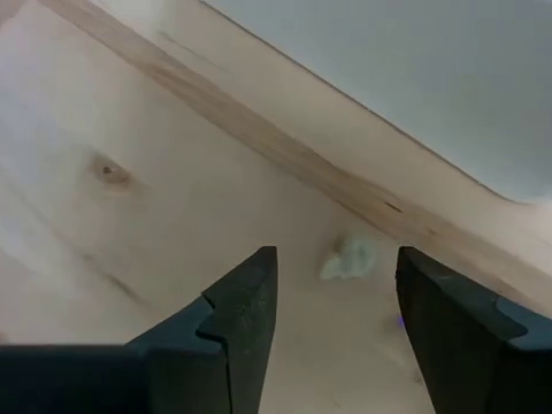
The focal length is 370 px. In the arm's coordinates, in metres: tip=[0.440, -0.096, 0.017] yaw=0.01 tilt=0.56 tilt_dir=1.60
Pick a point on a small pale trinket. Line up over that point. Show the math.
Small pale trinket: at (347, 259)
Where the gripper would land: (341, 270)
Gap right in the image ≈ 0.002 m
Gap up in the image ≈ 0.004 m
Image right, in the arm's axes = (cos(yaw), sin(yaw)) = (cos(0.01), sin(0.01)) = (1.000, 0.010)
Image up, in the arm's axes = (-sin(yaw), cos(yaw)) = (-0.010, 1.000)
Move = gap right × image right + gap up × image up = 0.002 × (1.000, 0.010) + 0.004 × (-0.010, 1.000) = (0.002, 0.004) m
Target = tip + move = (0.440, -0.096) + (0.002, 0.004) = (0.442, -0.092) m
Distance to move = √(0.002² + 0.004²) = 0.004 m
Already lined up (within 0.02 m)? 0.004 < 0.02, so yes
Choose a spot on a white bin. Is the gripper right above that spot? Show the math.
White bin: at (497, 92)
Where the gripper would land: (341, 270)
Gap right in the image ≈ 0.034 m
Gap up in the image ≈ 0.040 m
Image right, in the arm's axes = (cos(yaw), sin(yaw)) = (cos(0.01), sin(0.01)) = (1.000, 0.010)
Image up, in the arm's axes = (-sin(yaw), cos(yaw)) = (-0.010, 1.000)
Move = gap right × image right + gap up × image up = 0.034 × (1.000, 0.010) + 0.040 × (-0.010, 1.000) = (0.034, 0.040) m
Target = tip + move = (0.440, -0.096) + (0.034, 0.040) = (0.474, -0.056) m
Distance to move = √(0.034² + 0.040²) = 0.052 m
Lined up (within 0.02 m)? 0.052 ≥ 0.02, so no
